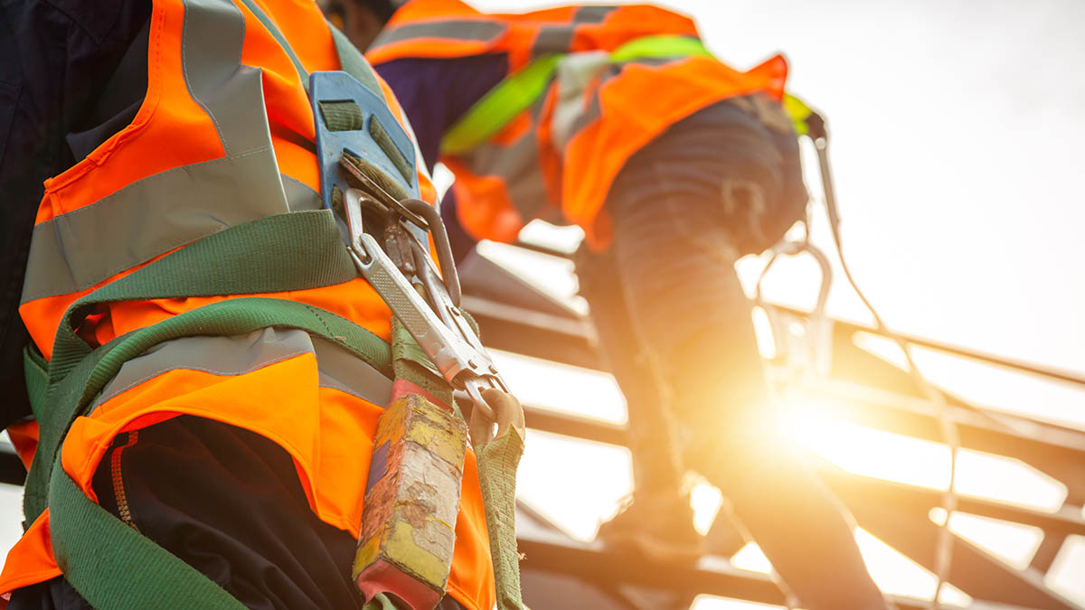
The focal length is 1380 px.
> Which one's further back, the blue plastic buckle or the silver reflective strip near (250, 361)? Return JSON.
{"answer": "blue plastic buckle"}
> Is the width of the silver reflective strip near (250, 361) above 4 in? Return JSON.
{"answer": false}
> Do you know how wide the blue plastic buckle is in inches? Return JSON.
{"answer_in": 3}
